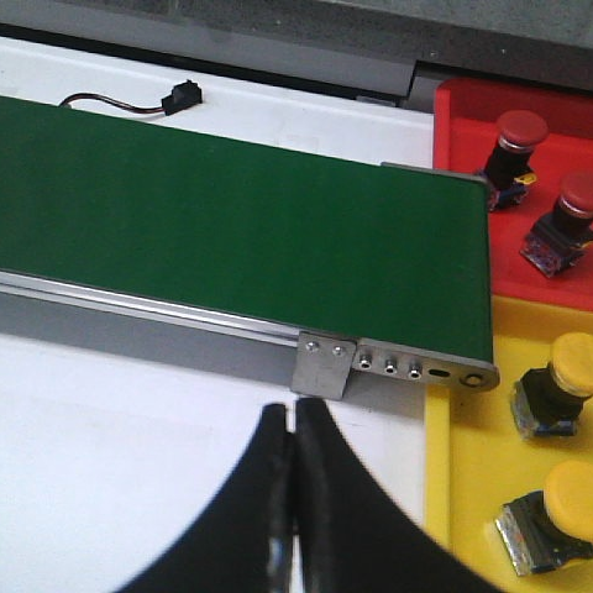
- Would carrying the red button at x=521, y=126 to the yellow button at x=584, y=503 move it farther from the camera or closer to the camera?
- closer
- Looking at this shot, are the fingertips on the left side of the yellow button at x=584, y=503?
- yes
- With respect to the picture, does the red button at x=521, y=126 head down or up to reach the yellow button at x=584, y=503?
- down
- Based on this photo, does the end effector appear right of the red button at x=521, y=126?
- no
